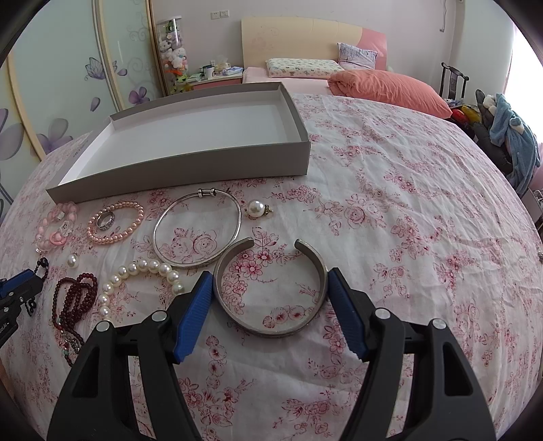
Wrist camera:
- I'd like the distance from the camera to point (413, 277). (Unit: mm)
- 116 mm
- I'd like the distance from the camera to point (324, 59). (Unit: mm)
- 1539 mm
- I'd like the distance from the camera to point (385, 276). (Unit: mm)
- 119 mm
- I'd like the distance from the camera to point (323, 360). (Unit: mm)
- 90 mm
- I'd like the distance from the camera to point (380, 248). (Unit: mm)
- 132 mm
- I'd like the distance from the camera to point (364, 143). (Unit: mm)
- 218 mm
